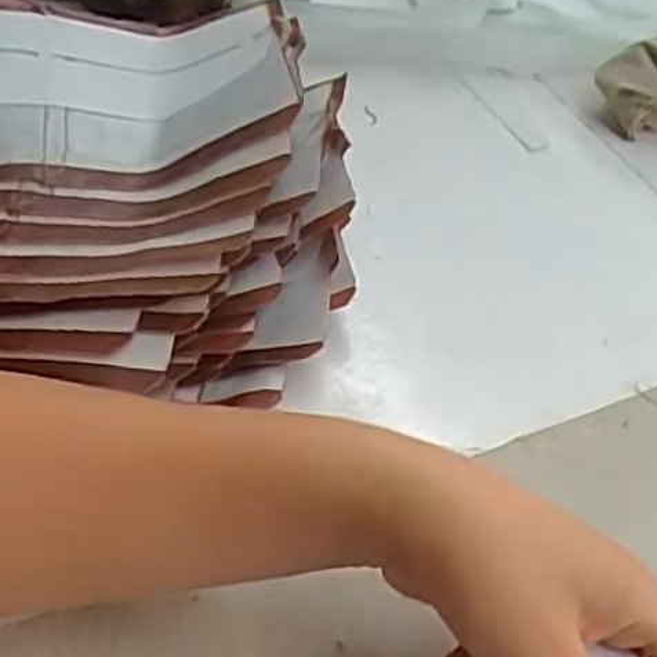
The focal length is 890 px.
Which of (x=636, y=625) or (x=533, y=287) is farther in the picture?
(x=533, y=287)

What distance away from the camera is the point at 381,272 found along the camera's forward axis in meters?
0.474

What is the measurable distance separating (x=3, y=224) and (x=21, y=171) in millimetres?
27

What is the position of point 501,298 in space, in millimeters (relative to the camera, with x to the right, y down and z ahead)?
(88, -15, 451)

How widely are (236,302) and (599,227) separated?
0.206 meters

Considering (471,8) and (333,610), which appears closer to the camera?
(333,610)

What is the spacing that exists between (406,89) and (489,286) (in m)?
0.174

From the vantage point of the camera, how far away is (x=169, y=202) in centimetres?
37.5

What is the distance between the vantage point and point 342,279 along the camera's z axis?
16.48 inches

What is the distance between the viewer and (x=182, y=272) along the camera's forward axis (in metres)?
0.351

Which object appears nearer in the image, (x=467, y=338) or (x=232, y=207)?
(x=232, y=207)

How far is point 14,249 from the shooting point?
0.356 meters

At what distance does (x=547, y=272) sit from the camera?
1.472 feet

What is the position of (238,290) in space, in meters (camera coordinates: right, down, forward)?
(-0.038, -0.016, 0.381)

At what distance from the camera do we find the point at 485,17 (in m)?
0.584

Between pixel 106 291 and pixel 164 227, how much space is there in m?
0.038

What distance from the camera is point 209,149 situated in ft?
1.267

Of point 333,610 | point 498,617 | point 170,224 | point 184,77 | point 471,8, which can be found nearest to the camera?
point 498,617

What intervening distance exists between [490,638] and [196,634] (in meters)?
0.125

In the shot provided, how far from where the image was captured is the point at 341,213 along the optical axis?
41.5 cm

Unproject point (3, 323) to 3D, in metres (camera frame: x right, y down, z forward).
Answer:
(-0.123, -0.001, 0.347)

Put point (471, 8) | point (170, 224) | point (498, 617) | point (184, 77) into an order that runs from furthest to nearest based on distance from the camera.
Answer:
point (471, 8) → point (184, 77) → point (170, 224) → point (498, 617)

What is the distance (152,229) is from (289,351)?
0.080m
